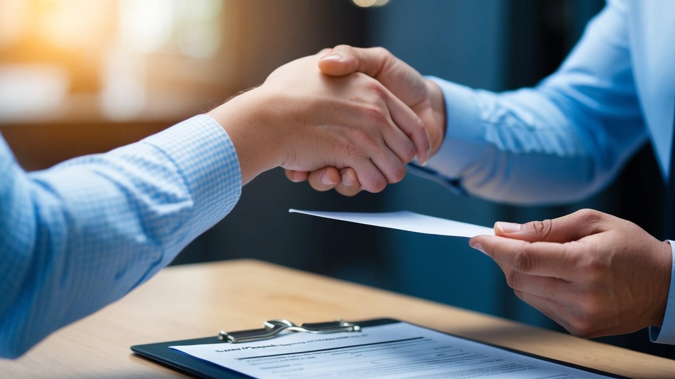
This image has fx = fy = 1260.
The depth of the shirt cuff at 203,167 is 986 mm.
